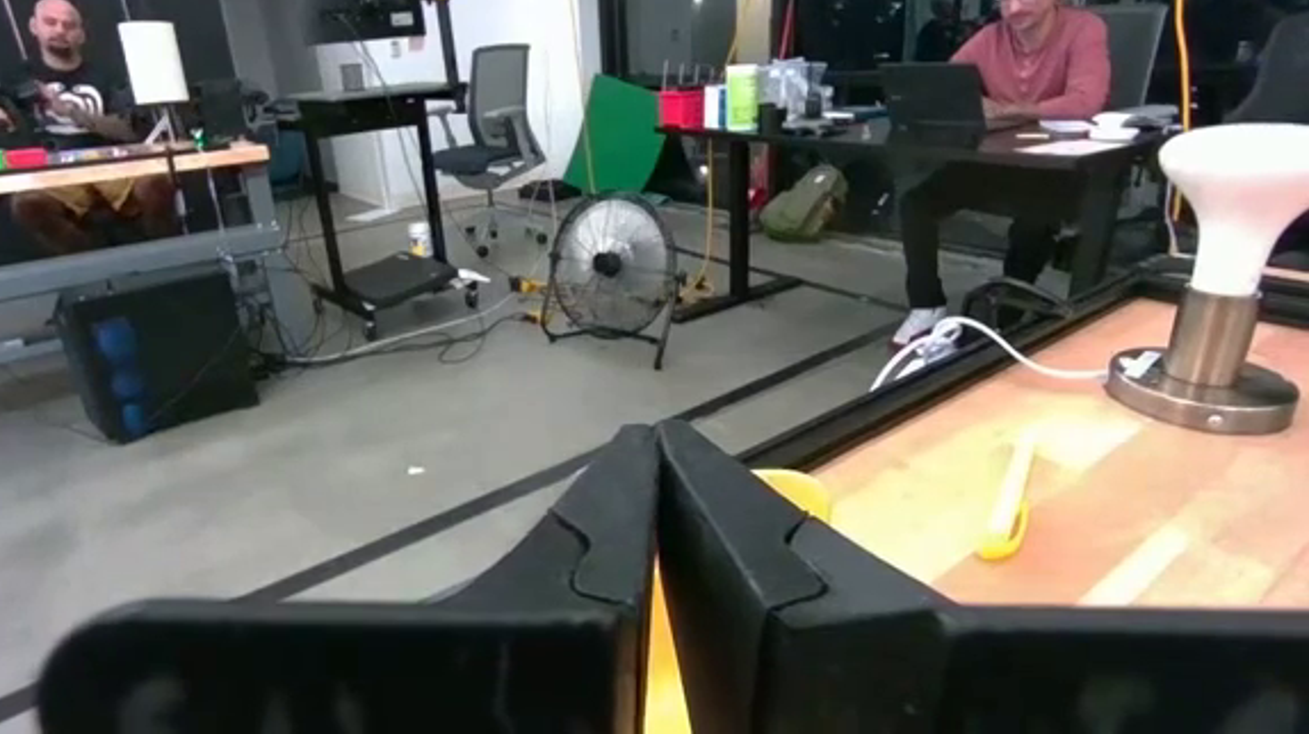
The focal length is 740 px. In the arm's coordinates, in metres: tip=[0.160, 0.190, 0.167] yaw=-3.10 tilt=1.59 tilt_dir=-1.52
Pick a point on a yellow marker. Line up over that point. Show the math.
Yellow marker: at (1009, 514)
Where the gripper would land: below the picture
Offset right in the picture ≈ 0.200 m
Offset up in the picture ≈ 0.233 m
Picture right, in the arm's axes = (cos(yaw), sin(yaw)) = (cos(-3.10), sin(-3.10)) = (-0.999, -0.042)
Picture up, in the arm's axes = (-sin(yaw), cos(yaw)) = (0.042, -0.999)
Move = offset right * picture right + offset up * picture up = 0.200 * (-0.999, -0.042) + 0.233 * (0.042, -0.999) = (-0.190, -0.241) m
Target = tip + move = (0.160, 0.190) + (-0.190, -0.241) = (-0.030, -0.051) m
Distance to move = sqrt((-0.190)^2 + (-0.241)^2) = 0.307 m
Lined up to begin with (within 0.02 m)? 0.307 >= 0.02, so no
